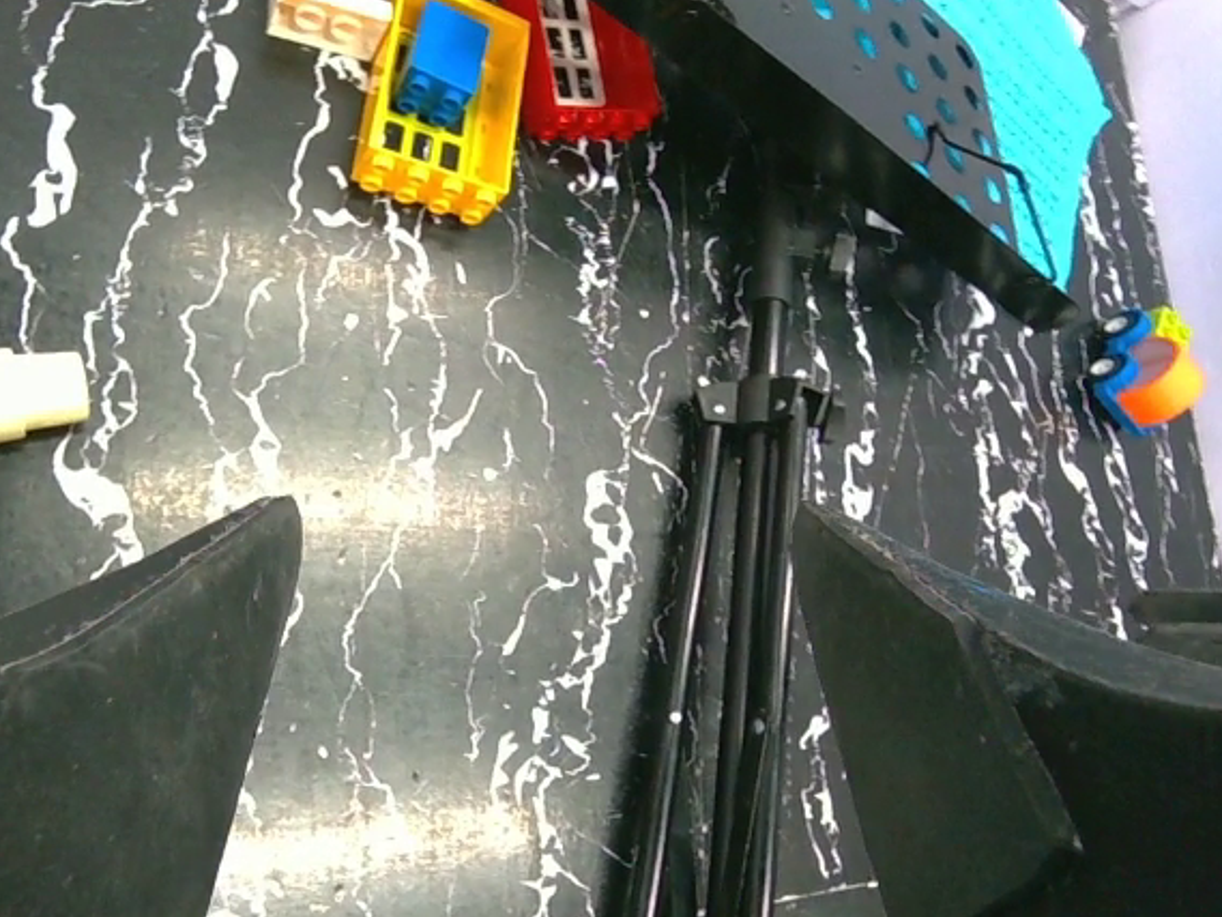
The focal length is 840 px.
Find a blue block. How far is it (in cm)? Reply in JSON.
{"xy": [439, 80], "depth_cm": 37.8}
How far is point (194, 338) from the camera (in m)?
0.33
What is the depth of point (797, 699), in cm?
43.4
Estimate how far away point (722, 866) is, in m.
0.36
